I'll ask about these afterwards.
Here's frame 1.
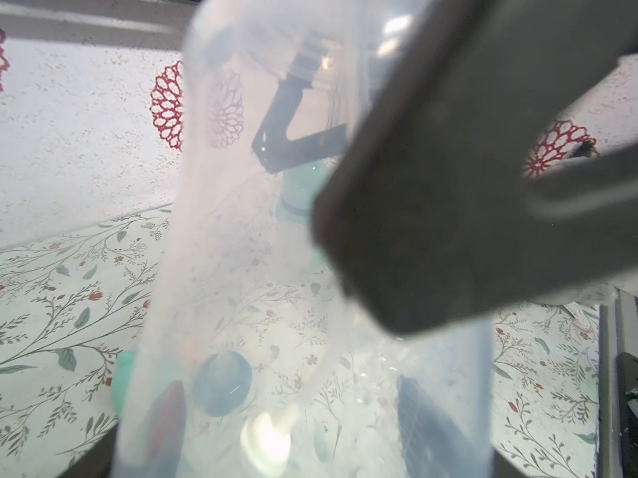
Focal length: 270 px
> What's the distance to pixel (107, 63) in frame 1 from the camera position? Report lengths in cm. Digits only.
39.1
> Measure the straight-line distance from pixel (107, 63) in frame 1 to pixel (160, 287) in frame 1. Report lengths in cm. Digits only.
35.3
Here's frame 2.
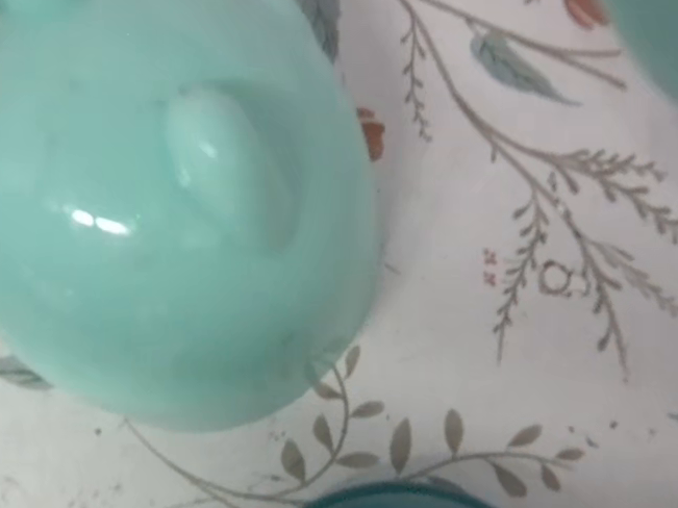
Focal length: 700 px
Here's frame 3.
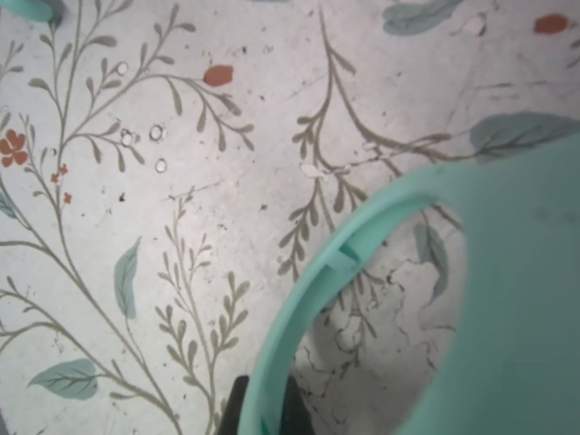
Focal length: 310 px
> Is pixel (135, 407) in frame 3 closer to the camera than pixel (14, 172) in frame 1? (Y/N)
Y
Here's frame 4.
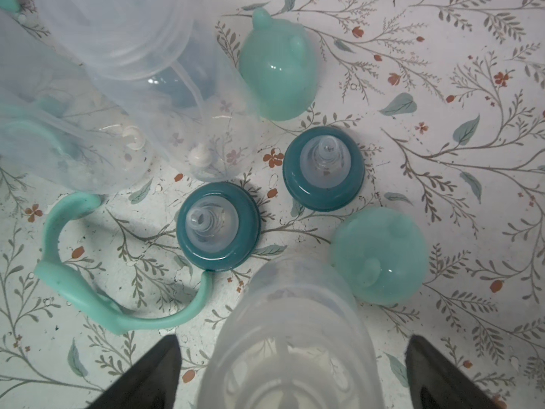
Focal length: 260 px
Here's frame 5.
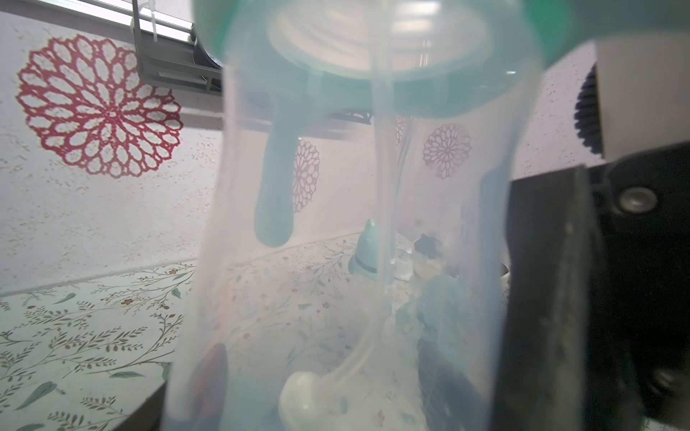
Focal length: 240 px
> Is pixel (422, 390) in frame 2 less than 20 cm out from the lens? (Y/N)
Y
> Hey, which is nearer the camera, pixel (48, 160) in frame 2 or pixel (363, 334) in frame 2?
pixel (48, 160) in frame 2
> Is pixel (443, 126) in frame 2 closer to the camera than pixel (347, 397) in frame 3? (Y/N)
N
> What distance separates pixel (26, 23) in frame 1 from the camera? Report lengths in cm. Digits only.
31.5
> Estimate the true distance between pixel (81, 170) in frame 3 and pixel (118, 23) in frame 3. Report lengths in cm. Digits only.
5.6
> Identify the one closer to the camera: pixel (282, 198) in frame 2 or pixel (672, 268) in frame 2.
pixel (282, 198) in frame 2
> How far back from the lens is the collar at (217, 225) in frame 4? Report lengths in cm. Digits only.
19.4
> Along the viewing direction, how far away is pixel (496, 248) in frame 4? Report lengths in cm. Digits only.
19.3
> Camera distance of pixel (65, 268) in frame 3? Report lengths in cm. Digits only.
11.6
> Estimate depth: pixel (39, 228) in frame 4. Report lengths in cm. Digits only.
23.8
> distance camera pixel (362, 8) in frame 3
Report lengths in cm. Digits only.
10.2
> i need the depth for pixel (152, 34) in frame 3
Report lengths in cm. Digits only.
11.4
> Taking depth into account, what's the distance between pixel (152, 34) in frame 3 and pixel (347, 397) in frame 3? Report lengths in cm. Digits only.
13.9
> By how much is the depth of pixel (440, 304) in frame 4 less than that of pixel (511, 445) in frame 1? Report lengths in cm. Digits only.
11.8
